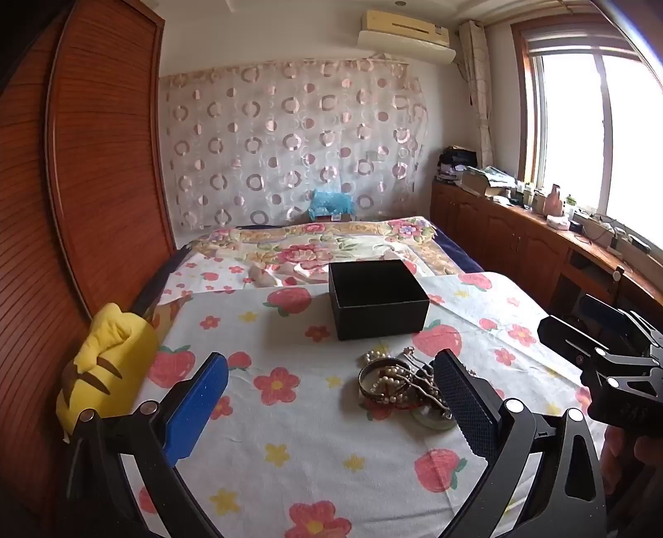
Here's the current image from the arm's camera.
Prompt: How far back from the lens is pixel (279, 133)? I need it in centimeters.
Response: 178.2 cm

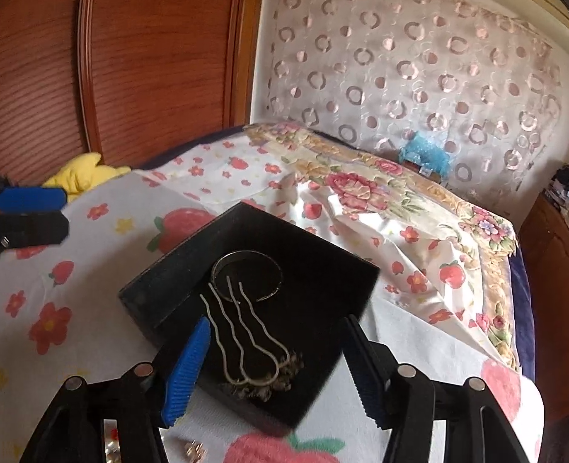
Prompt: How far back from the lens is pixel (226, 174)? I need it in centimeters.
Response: 82.6 cm

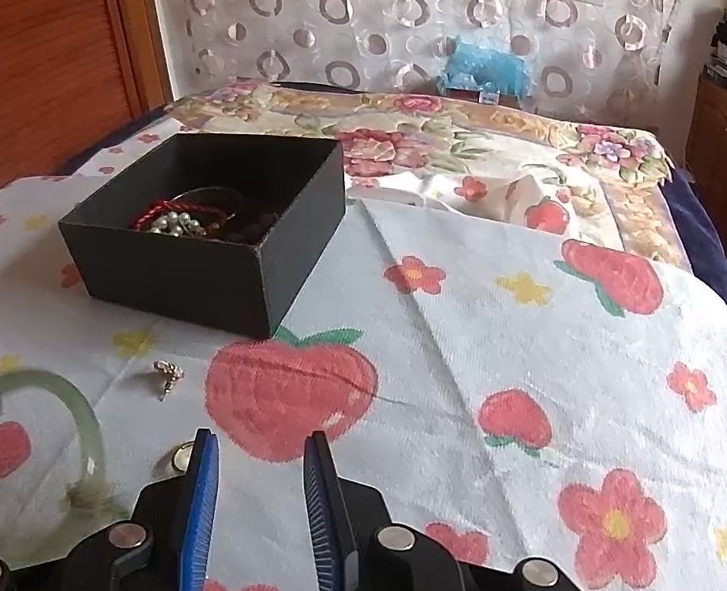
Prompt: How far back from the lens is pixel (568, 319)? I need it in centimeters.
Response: 24.9 cm

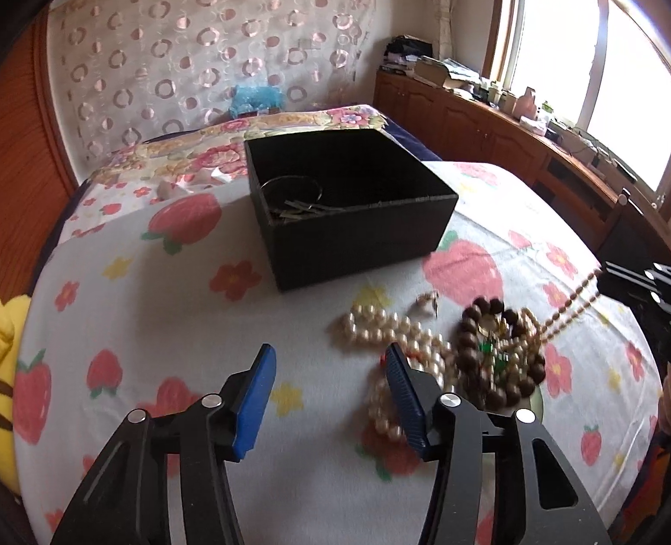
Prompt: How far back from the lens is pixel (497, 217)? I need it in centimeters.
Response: 25.5 cm

